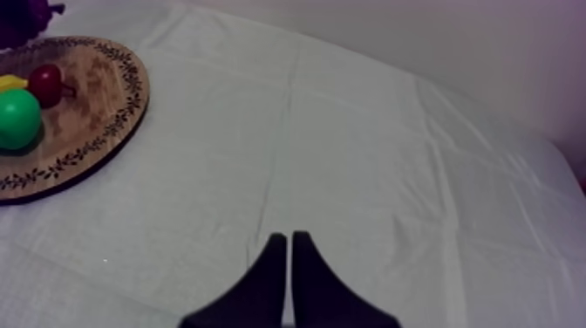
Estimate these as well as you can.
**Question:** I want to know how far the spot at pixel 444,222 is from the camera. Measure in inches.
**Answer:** 14.5

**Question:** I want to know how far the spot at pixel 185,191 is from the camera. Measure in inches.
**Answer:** 12.3

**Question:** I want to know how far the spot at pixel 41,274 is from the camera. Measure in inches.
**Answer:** 8.3

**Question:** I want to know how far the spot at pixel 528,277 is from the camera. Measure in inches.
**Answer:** 13.3

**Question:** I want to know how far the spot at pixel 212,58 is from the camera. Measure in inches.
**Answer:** 18.9

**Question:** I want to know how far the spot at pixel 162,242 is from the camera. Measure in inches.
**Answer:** 10.5

